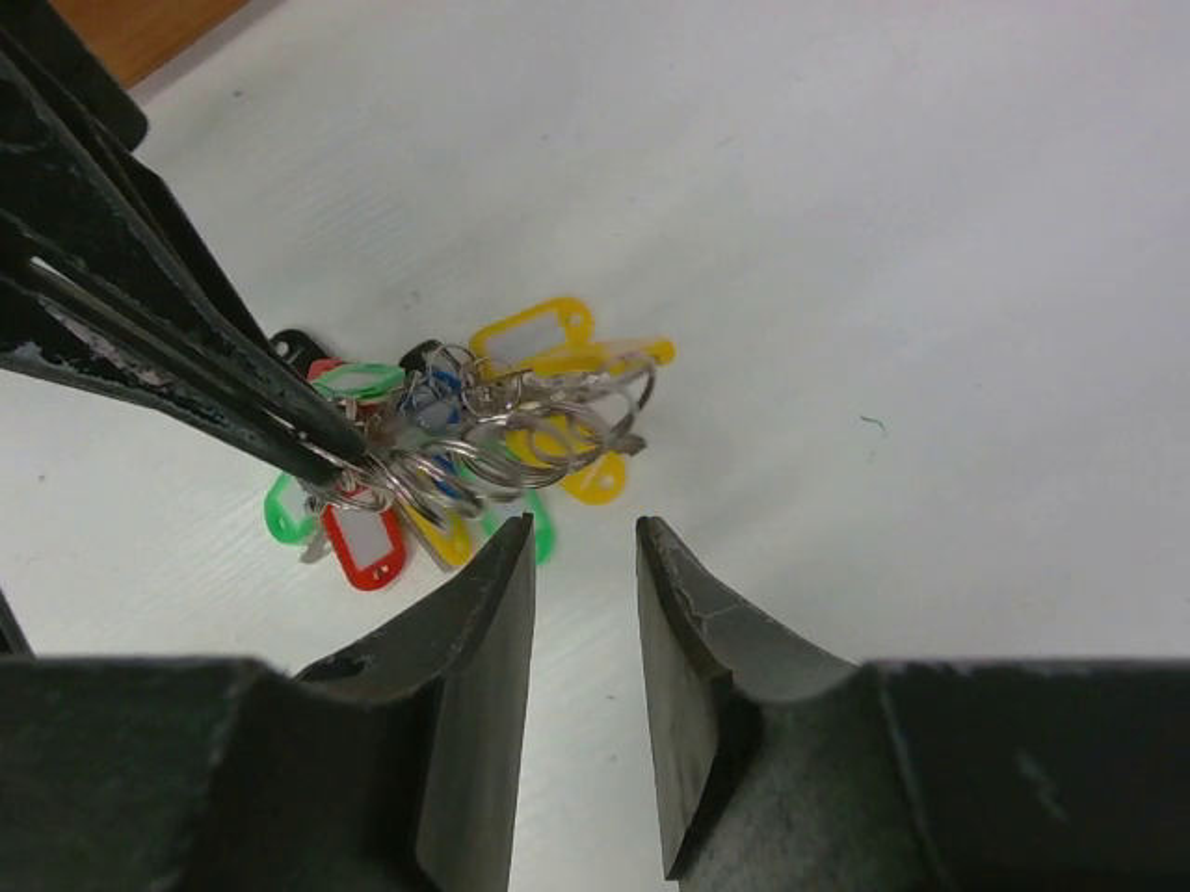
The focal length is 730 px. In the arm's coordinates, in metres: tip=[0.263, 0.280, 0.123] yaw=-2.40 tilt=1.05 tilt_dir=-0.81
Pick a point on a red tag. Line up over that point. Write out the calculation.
Red tag: pixel (365, 537)
Going straight down, the gripper lands at: (600, 546)
Gap right in the image: about -0.084 m
Gap up in the image: about 0.003 m
Image right, in the arm's axes = (cos(yaw), sin(yaw)) = (cos(-2.40), sin(-2.40)) = (-0.737, -0.675)
Image up, in the arm's axes = (-sin(yaw), cos(yaw)) = (0.675, -0.737)
Move = gap right * image right + gap up * image up = -0.084 * (-0.737, -0.675) + 0.003 * (0.675, -0.737) = (0.064, 0.054) m
Target = tip + move = (0.263, 0.280) + (0.064, 0.054) = (0.327, 0.334) m
Distance to move = sqrt(0.064^2 + 0.054^2) = 0.084 m
Lined up already (within 0.02 m)? 0.084 >= 0.02, so no
